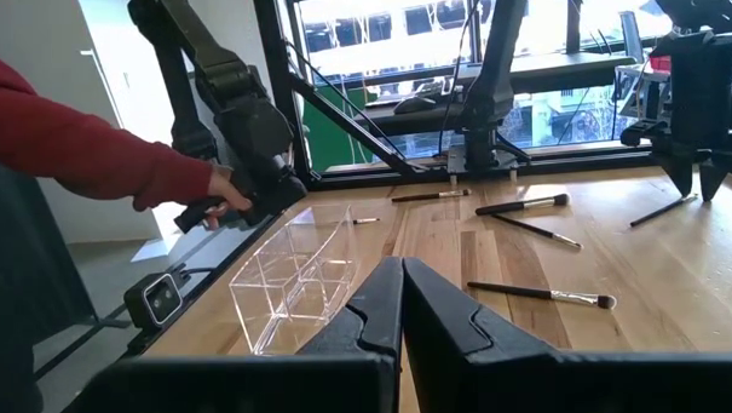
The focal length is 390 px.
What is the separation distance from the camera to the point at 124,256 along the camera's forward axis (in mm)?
2932

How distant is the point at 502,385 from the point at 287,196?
47.2 cm

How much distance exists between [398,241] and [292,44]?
1.489 feet

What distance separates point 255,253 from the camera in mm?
540

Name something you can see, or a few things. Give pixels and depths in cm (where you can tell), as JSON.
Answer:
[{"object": "holder", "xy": [297, 276], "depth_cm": 48.6}, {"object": "red sleeve", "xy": [119, 155]}]

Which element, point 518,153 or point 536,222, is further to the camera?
point 518,153

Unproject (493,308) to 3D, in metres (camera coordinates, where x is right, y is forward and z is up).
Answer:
(0.125, 0.384, -0.100)

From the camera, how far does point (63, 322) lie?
2.04 metres

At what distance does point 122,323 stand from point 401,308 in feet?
8.17

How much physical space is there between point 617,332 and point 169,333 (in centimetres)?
43.3

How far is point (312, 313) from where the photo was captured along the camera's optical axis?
0.42 meters

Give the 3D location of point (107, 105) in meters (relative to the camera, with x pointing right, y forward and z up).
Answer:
(-1.602, 2.420, 0.621)

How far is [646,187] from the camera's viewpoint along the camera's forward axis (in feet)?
1.93

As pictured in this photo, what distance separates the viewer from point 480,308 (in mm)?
75

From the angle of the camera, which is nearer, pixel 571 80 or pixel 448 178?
pixel 448 178

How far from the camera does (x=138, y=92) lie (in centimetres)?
257.2

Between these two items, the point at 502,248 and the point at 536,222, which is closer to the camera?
the point at 502,248

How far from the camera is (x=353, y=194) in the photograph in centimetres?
77.0
